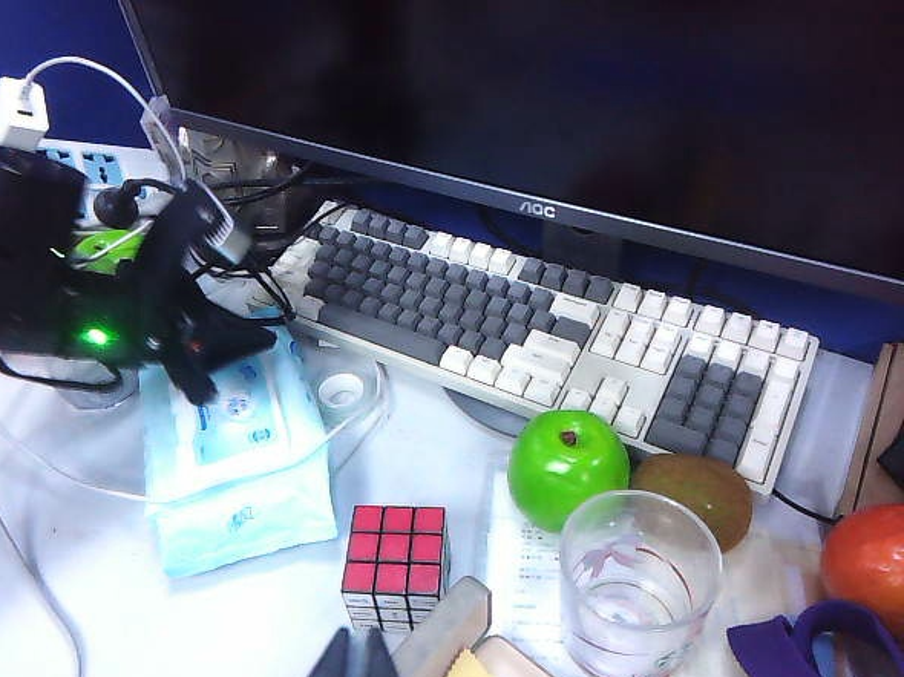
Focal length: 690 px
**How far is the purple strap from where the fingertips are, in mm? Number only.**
334

